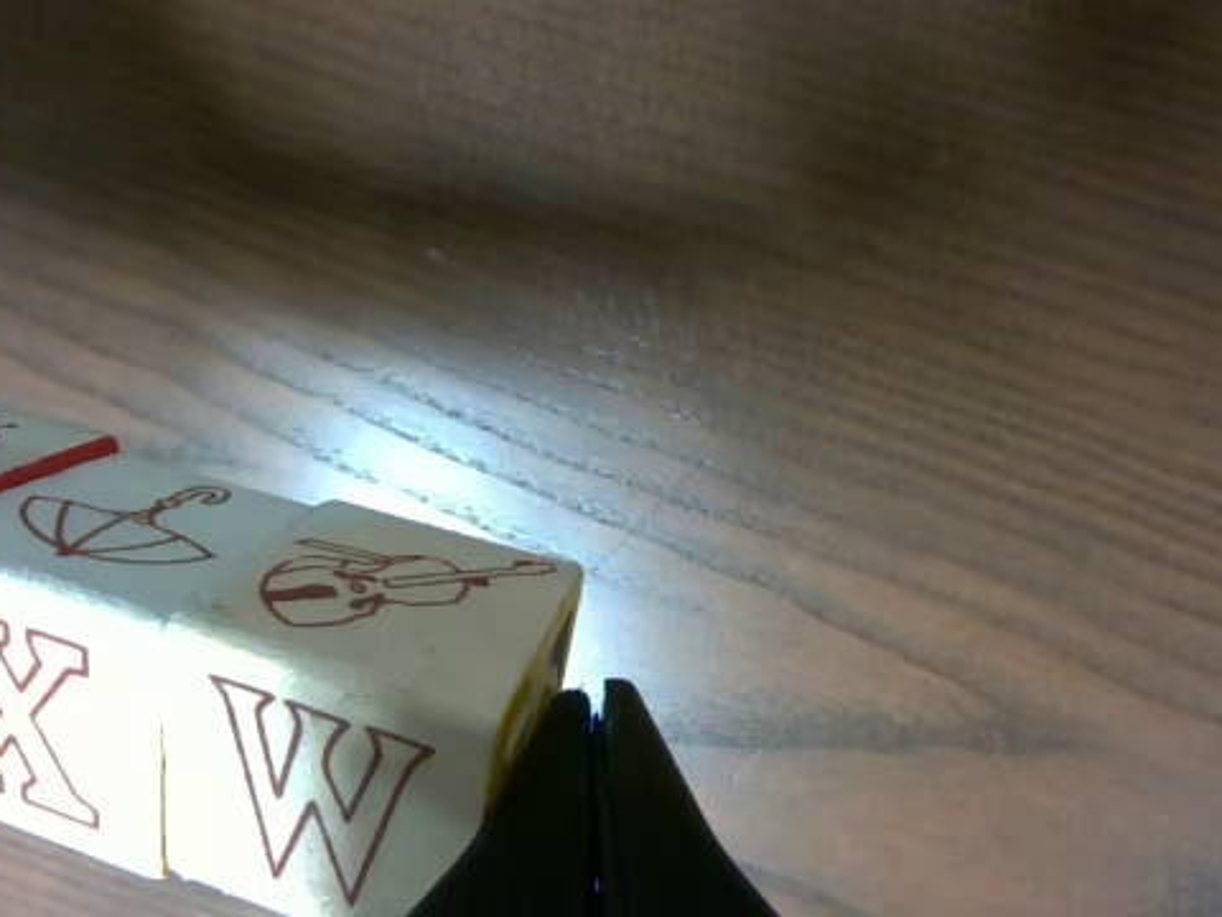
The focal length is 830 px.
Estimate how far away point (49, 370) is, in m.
0.183
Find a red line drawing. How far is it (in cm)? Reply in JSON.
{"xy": [115, 536], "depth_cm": 9.5}
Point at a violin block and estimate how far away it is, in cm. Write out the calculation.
Pixel: (365, 661)
Endpoints: (163, 668), (511, 758)
Size in pixels = √((511 − 163)² + (758 − 668)²) = 359 px
Physical size ≈ 3.5 cm
Depth = focal length × physical size / size in pixels = 830 × 3.5 / 359 = 8.1 cm
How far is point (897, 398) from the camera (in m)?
0.164
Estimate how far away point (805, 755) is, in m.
0.184
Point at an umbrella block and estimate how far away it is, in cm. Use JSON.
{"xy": [49, 576], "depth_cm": 8.5}
